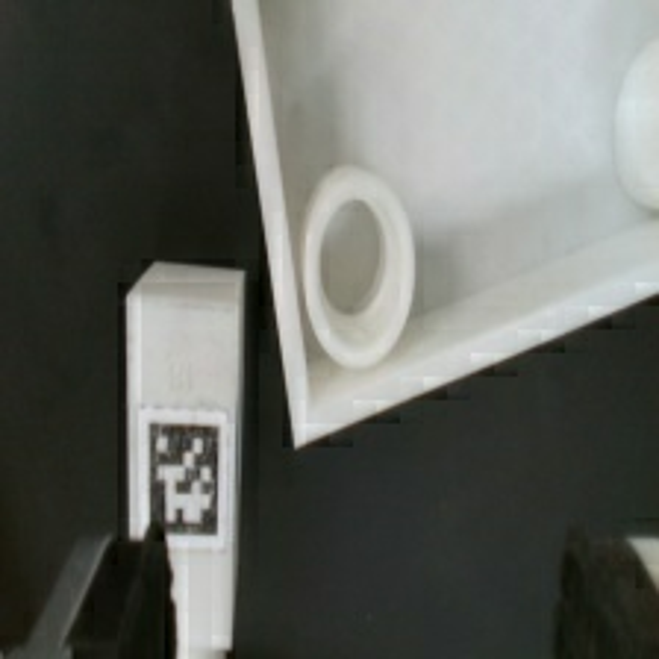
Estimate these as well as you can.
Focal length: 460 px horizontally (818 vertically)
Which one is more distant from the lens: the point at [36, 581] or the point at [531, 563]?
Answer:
The point at [531, 563].
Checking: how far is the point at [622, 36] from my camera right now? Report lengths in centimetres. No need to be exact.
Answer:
16 cm.
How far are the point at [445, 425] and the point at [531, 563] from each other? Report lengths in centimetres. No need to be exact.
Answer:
5 cm.
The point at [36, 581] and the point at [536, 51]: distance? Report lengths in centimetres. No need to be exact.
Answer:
20 cm.
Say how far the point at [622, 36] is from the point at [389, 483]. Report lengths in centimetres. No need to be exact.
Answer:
12 cm.
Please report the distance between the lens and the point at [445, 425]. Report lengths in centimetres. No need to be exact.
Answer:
18 cm.
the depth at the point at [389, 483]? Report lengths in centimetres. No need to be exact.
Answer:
18 cm.
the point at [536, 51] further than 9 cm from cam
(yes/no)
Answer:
Yes.
